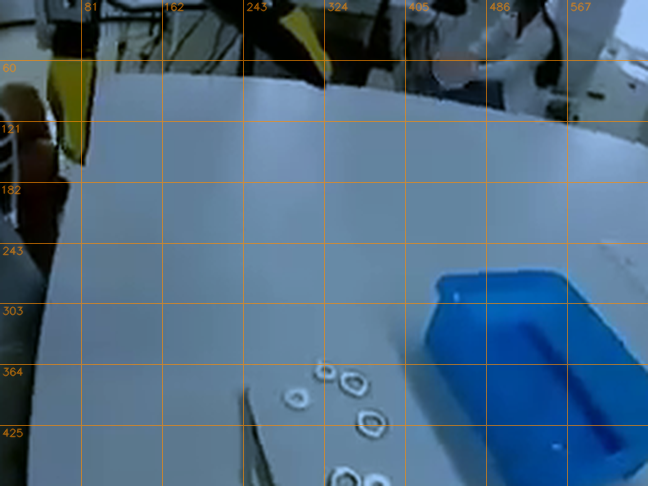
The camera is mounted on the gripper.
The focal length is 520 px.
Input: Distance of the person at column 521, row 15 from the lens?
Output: Approximately 206.5cm
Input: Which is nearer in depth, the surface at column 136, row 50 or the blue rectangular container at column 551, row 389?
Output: The blue rectangular container at column 551, row 389
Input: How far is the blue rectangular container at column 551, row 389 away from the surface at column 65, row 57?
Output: Approximately 37.7cm
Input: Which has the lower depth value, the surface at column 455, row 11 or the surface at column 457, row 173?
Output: The surface at column 457, row 173
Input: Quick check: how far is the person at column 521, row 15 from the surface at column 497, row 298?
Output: Approximately 214.1cm
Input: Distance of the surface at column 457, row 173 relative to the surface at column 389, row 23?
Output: Approximately 191.2cm
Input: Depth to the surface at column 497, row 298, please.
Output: Approximately 37.2cm
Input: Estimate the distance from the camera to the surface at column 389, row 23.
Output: Approximately 228.8cm
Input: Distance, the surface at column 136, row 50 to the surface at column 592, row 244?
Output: Approximately 329.8cm
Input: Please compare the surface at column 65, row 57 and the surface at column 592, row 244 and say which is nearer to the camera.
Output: The surface at column 65, row 57
